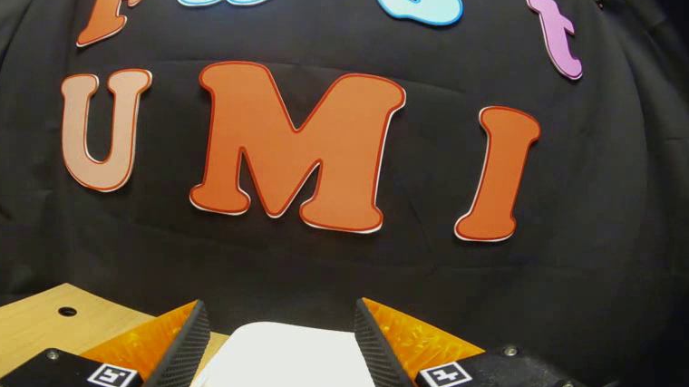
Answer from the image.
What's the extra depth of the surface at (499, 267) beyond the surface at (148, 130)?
14.0 cm.

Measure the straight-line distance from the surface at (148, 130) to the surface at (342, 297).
54.5 cm.

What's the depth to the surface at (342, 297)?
57.0 cm.

